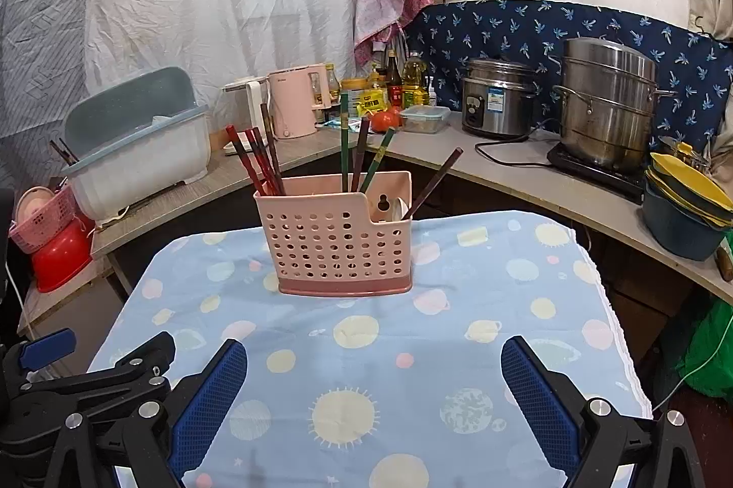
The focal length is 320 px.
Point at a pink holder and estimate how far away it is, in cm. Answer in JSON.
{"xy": [328, 247], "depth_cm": 37.6}
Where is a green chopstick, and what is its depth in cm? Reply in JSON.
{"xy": [365, 185], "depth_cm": 33.3}
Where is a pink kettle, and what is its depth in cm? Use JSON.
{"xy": [291, 85], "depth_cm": 83.8}
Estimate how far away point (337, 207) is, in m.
0.345
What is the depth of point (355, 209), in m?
0.346
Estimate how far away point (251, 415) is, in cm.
27.9
